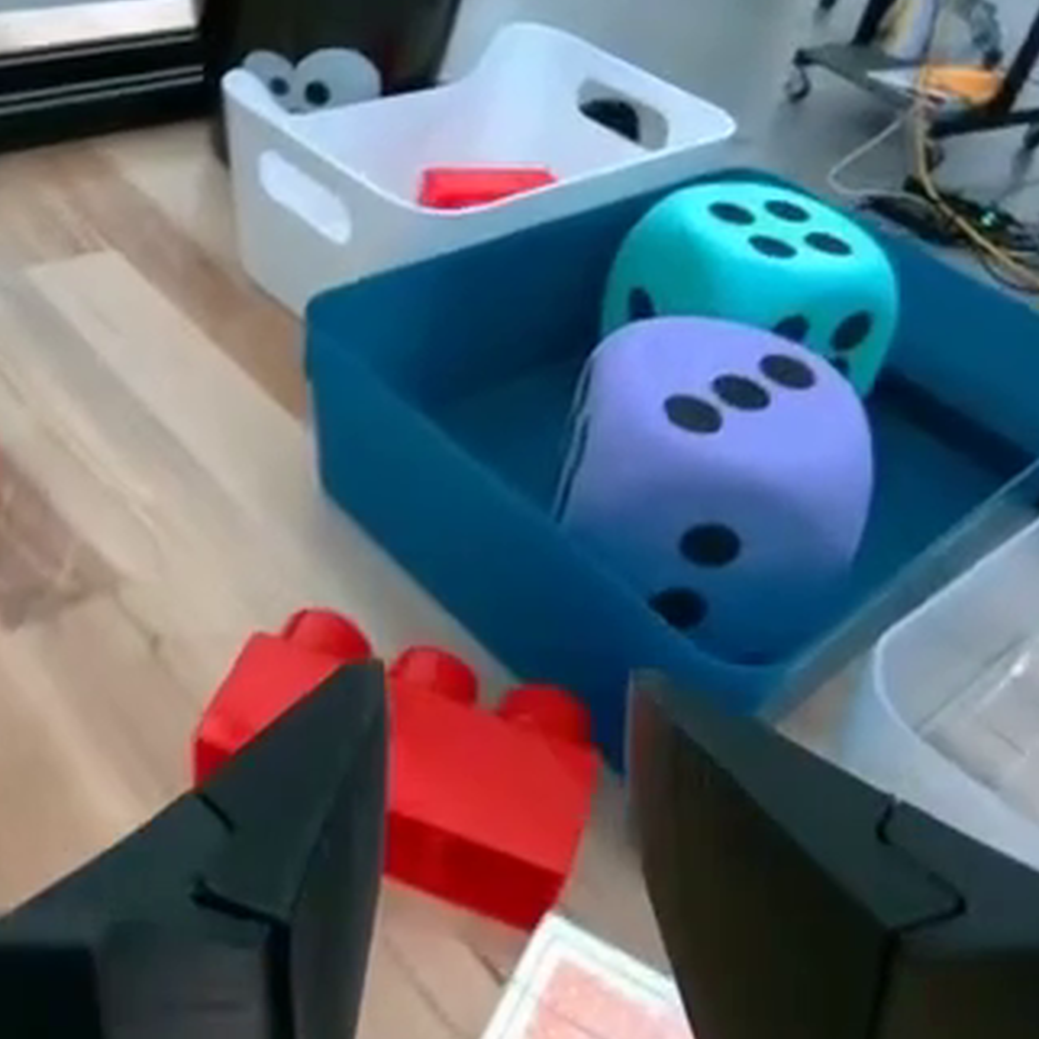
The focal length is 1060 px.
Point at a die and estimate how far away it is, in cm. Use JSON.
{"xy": [721, 459], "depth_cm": 28.1}
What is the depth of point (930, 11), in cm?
333.4
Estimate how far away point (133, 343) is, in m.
0.42
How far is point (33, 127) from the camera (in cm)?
53.4
